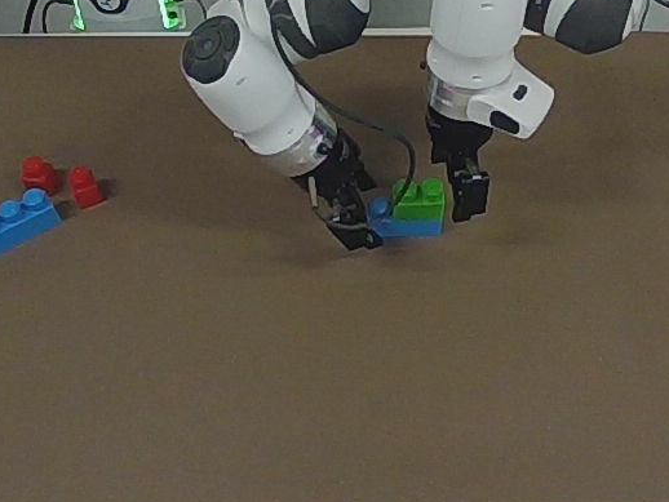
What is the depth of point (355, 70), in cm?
120.1
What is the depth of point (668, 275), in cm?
99.8
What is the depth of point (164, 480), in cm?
84.6
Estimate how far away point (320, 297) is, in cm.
97.4
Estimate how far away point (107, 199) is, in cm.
105.4
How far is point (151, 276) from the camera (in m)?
0.991
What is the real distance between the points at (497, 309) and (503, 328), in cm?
2.5
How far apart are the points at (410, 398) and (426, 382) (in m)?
0.028
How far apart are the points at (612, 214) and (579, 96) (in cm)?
21.1
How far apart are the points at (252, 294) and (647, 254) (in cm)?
50.5
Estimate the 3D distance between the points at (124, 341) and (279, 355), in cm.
18.6
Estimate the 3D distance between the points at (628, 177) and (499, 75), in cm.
39.8
